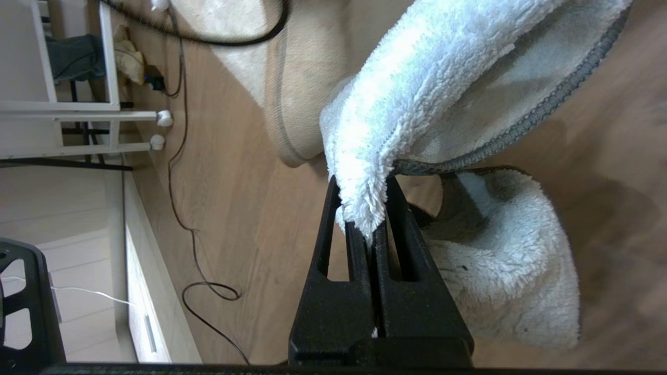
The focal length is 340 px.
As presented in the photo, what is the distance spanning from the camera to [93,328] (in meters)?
2.00

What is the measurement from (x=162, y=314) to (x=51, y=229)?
818 millimetres

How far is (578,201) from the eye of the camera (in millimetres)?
281

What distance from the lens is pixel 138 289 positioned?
1.81 metres

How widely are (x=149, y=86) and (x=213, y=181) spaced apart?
60.3cm

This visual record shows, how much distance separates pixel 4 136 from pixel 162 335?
1066 mm

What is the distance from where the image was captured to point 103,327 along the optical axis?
2.04 m

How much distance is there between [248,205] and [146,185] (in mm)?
922

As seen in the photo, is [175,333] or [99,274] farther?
[99,274]

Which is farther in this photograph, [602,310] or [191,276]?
[191,276]

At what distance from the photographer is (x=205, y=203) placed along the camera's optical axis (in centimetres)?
94.3

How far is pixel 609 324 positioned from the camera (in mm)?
281

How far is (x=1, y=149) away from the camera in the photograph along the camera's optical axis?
2.829 feet

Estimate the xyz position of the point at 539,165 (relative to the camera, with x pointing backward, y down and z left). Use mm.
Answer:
(-299, -22, -183)

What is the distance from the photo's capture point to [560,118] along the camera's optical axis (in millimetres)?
279

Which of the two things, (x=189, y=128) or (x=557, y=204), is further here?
(x=189, y=128)

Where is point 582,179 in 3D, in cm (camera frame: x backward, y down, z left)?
(-27.6, -0.8, -20.6)
